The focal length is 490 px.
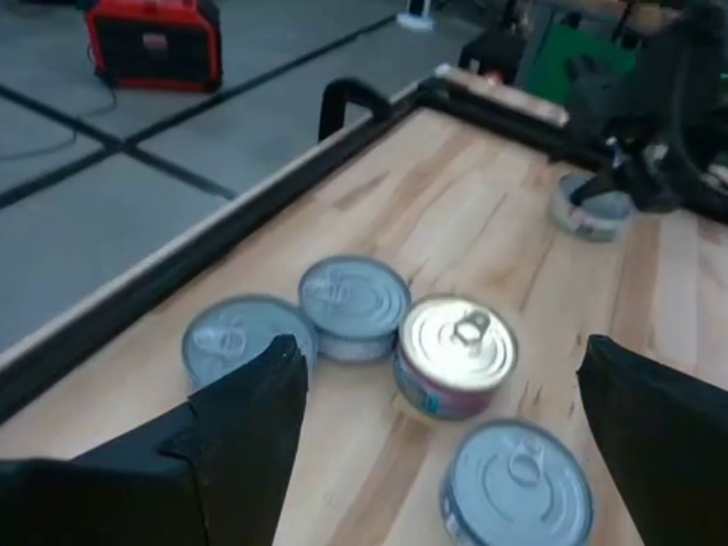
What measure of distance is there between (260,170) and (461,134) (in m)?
1.494

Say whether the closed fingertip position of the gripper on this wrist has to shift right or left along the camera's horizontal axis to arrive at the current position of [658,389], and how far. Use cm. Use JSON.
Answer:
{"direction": "right", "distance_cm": 2.9}

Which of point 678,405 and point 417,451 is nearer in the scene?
point 678,405

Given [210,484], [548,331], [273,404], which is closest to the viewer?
[210,484]

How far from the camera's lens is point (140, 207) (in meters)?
1.792

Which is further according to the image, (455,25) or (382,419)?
(455,25)

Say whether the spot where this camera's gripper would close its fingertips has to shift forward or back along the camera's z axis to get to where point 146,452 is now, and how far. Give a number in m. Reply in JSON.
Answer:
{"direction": "back", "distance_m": 0.048}

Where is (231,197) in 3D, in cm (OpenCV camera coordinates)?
(-49.7, -28.2, 189.4)

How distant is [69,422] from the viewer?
1.023ft

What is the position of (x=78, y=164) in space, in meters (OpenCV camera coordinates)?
(-1.073, -0.407, 1.918)

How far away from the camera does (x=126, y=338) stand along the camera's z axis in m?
0.362

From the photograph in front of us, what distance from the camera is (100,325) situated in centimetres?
35.0

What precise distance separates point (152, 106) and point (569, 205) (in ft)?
7.374

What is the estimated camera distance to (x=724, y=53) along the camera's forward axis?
1.054 ft

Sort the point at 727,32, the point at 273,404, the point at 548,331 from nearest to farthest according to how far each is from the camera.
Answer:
the point at 273,404
the point at 727,32
the point at 548,331

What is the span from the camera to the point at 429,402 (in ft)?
1.101

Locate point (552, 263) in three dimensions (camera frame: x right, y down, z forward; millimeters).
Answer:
(196, -10, 497)

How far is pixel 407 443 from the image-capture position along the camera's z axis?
1.078 ft

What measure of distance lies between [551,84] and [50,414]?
1.919 metres

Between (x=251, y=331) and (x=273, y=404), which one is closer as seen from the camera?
(x=273, y=404)

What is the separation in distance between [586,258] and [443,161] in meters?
0.214

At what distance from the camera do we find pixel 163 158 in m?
2.031

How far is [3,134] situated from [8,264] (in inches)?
30.73

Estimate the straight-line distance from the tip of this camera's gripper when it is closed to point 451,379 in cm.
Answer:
22.1

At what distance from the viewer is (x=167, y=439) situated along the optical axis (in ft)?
0.211

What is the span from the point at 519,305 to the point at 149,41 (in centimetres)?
237.4

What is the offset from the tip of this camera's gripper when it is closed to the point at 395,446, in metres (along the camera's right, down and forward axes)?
(0.003, 0.096, 0.218)
